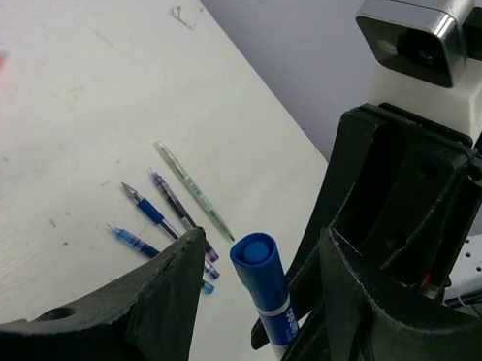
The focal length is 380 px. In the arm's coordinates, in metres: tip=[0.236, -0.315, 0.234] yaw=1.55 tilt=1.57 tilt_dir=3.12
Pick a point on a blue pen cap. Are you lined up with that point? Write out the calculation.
Blue pen cap: at (255, 256)
Where the gripper would land, going straight down: (65, 358)
Gap right in the picture ≈ -0.008 m (measured parallel to the ground, though from here the point appears right of the landing spot)
Gap up in the picture ≈ -0.015 m (measured parallel to the ground, though from here the point appears above the landing spot)
Picture right, in the arm's axes = (cos(yaw), sin(yaw)) = (cos(1.55), sin(1.55)) = (0.021, 1.000)
Picture up, in the arm's axes = (-sin(yaw), cos(yaw)) = (-1.000, 0.021)
Move = gap right · picture right + gap up · picture up = -0.008 · (0.021, 1.000) + (-0.015) · (-1.000, 0.021) = (0.015, -0.008) m
New position = tip + move = (0.236, -0.315) + (0.015, -0.008) = (0.251, -0.323) m
Distance to move = √(0.015² + (-0.008)²) = 0.017 m
Lined up (within 0.02 m)? 0.017 < 0.02, so yes
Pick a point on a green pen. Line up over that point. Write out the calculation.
Green pen: at (173, 162)
Where the gripper would land, going straight down: (65, 358)
Gap right in the picture ≈ 0.040 m
Gap up in the picture ≈ 0.219 m
Picture right, in the arm's axes = (cos(yaw), sin(yaw)) = (cos(1.55), sin(1.55)) = (0.021, 1.000)
Picture up, in the arm's axes = (-sin(yaw), cos(yaw)) = (-1.000, 0.021)
Move = gap right · picture right + gap up · picture up = 0.040 · (0.021, 1.000) + 0.219 · (-1.000, 0.021) = (-0.218, 0.045) m
New position = tip + move = (0.236, -0.315) + (-0.218, 0.045) = (0.018, -0.270) m
Distance to move = √((-0.218)² + 0.045²) = 0.223 m
Already lined up (within 0.02 m)? 0.223 ≥ 0.02, so no
